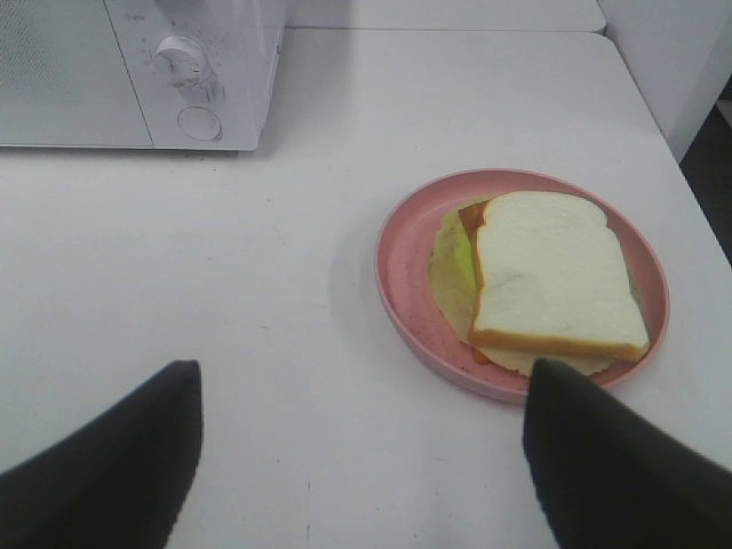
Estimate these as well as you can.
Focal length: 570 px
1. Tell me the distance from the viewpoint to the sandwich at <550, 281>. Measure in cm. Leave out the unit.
38.4
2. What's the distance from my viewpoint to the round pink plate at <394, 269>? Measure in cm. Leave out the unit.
44.3
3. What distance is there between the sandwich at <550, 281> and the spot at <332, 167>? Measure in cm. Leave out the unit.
23.8
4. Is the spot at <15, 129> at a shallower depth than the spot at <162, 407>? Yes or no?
no
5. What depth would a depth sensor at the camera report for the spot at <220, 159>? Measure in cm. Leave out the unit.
53.9
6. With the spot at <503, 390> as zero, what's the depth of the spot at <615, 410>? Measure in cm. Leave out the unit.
-26.5
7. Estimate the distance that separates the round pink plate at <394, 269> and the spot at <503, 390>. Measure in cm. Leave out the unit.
12.8
